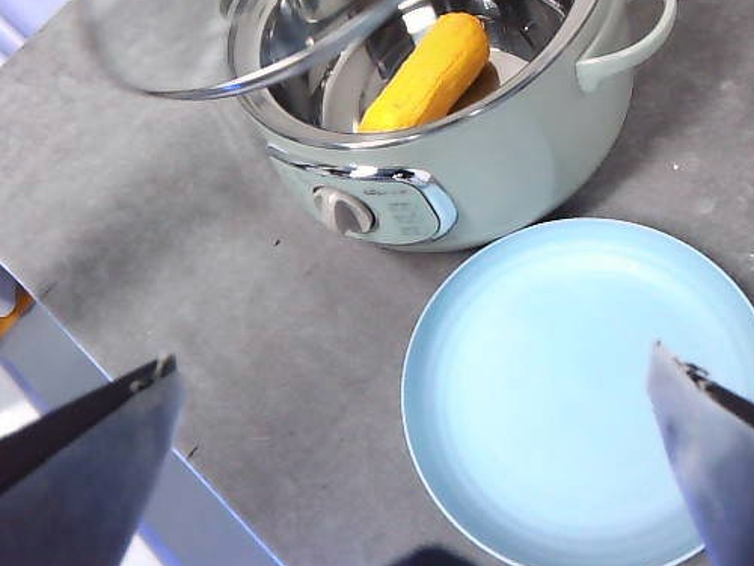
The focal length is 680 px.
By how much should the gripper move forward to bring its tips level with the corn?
13.1 inches
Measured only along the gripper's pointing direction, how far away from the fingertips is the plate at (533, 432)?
7.9 inches
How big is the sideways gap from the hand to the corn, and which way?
0.8 inches to the right
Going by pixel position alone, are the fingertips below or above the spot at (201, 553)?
above
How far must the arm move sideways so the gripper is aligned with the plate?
2.5 inches to the right
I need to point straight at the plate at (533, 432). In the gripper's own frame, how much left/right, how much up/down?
2.5 inches to the right and 6.5 inches down
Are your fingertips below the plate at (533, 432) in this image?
no
